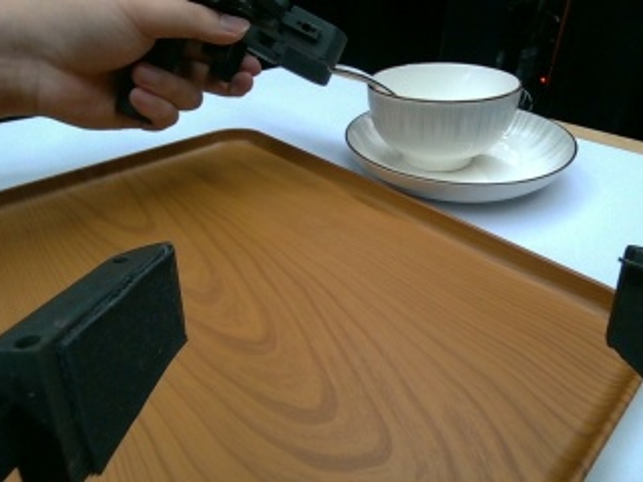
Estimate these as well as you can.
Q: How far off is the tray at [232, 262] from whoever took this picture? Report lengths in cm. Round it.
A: 28
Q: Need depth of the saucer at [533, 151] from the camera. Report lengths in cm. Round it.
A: 36
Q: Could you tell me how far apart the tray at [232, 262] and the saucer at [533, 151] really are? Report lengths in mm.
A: 267
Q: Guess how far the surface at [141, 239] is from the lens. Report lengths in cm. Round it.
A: 30
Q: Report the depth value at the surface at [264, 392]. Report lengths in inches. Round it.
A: 8
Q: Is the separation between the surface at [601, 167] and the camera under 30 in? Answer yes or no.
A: Yes
